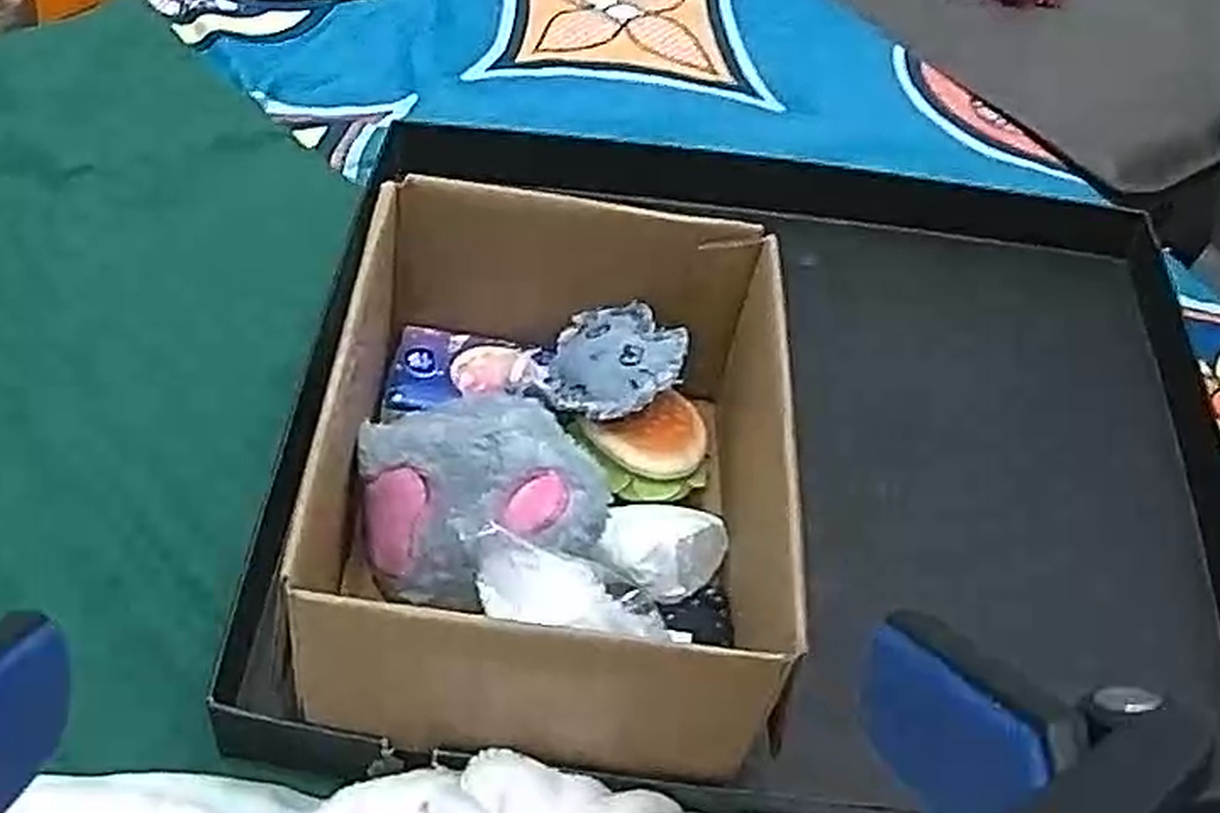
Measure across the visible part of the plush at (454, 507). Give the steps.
Real size ≈ 8.5 cm
Edge pixels: (362, 533), (598, 468)
Apparent size = sqrt((598 - 362)^2 + (533 - 468)^2) = 245 px
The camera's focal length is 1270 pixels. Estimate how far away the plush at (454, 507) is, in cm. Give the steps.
Distance = focal length * real size / apparent size = 1270 * 8.5 / 245 = 44.1 cm
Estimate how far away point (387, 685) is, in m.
0.374
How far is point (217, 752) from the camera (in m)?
0.419
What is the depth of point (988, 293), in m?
0.610
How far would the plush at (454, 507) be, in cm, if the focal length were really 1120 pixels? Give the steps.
Distance = focal length * real size / apparent size = 1120 * 8.5 / 245 = 38.9 cm
